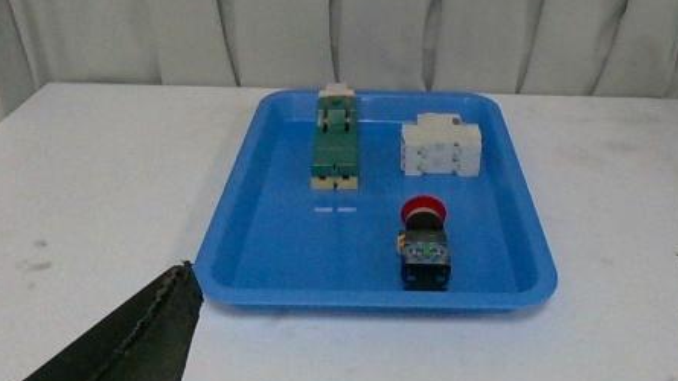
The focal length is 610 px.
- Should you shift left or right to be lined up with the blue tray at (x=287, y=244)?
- Easy: left.
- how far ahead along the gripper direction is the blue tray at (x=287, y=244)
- I'd say 31.6 cm.
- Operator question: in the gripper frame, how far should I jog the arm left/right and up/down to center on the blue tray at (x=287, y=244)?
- The gripper should go 8.5 cm to the left and 25.5 cm down.
